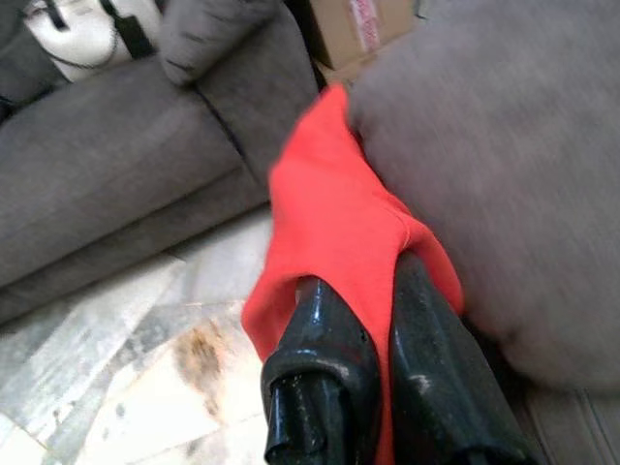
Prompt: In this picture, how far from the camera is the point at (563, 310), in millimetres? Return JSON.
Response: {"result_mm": 186}

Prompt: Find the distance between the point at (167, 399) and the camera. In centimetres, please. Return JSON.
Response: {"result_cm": 82.7}

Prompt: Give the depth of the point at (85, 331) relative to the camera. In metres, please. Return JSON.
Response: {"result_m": 1.063}

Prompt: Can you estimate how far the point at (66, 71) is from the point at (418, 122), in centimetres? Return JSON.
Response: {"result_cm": 108.3}

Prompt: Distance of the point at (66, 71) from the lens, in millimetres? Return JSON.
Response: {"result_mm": 997}

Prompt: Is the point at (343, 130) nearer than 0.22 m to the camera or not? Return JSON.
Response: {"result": false}

